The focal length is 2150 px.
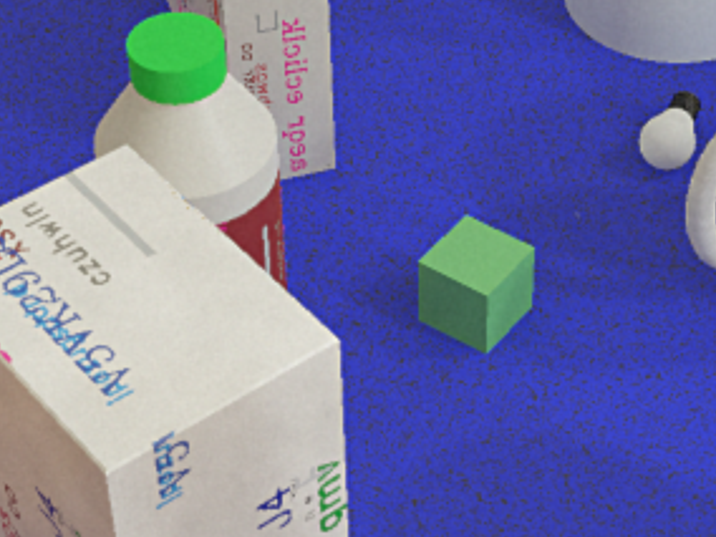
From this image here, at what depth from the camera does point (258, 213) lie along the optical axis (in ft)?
2.26

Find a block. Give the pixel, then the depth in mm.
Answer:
[475,283], 726 mm

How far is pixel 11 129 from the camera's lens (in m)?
0.83

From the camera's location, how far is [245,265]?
1.810ft

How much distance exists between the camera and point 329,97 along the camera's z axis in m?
0.79

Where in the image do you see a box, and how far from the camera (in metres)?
(147, 472), 0.513 metres

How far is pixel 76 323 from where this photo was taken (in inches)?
21.19

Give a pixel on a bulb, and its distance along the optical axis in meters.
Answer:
[671,132], 0.793 meters

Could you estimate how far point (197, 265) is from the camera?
0.55 meters

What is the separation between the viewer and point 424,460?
2.323 feet
